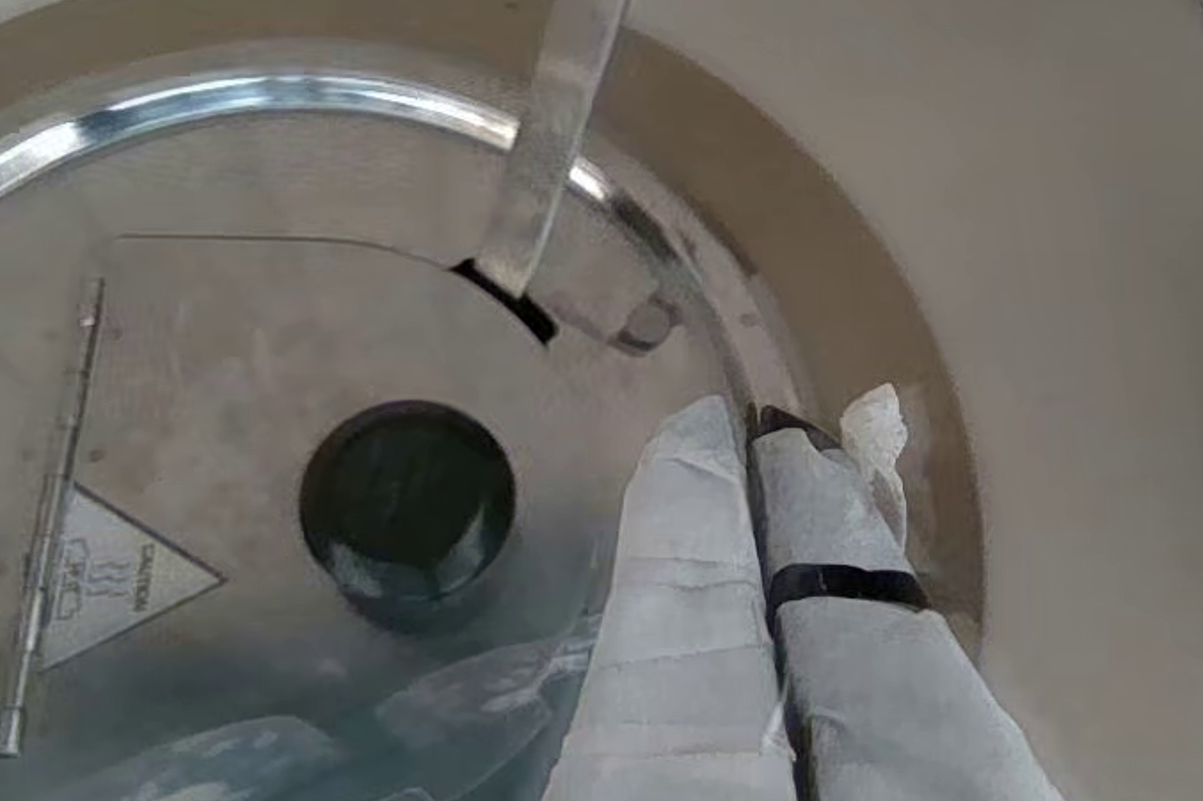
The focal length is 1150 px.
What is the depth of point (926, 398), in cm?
27.2
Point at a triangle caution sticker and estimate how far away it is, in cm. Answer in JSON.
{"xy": [127, 574], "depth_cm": 23.9}
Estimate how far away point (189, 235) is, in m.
0.265
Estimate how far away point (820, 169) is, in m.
0.291
